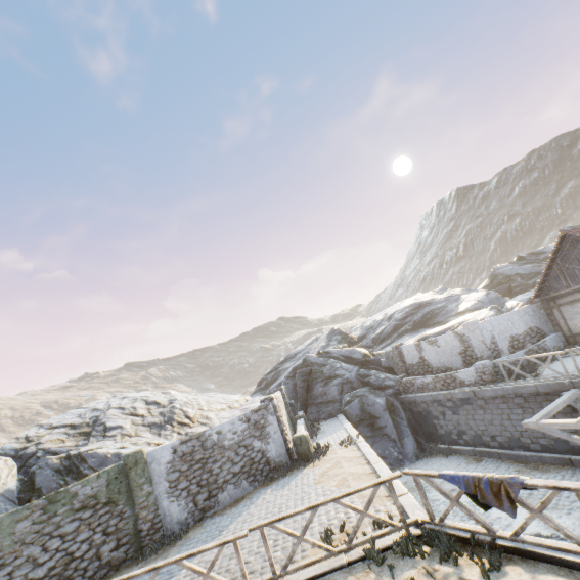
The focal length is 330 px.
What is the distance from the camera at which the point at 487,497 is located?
5.50 metres

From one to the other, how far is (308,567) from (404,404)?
16.1 meters

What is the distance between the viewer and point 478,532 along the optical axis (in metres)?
5.78

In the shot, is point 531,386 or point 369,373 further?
point 369,373

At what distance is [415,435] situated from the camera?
19.8 meters

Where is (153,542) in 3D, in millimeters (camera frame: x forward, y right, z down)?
(10899, -4565, 8549)

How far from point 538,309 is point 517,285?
17.9m

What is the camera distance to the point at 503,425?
15.2 meters

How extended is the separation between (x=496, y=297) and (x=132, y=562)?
3340 centimetres

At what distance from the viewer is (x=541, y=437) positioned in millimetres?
13726

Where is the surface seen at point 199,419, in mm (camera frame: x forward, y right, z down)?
(20549, -5646, 8273)

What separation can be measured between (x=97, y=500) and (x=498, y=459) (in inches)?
672

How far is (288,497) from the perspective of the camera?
1108 centimetres

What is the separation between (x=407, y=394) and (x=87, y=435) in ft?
62.9

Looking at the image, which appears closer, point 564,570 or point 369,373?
point 564,570

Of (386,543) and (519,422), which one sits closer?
(386,543)

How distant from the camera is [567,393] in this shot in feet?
39.0

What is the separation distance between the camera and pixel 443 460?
17.4m

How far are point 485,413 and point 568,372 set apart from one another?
4.68 m

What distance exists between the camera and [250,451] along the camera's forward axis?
13.8 m

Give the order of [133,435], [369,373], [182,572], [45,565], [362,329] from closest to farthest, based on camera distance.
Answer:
1. [182,572]
2. [45,565]
3. [133,435]
4. [369,373]
5. [362,329]

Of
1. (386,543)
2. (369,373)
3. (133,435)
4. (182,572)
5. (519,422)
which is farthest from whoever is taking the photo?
(369,373)

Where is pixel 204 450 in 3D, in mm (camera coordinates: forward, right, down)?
(12922, -3399, 6437)
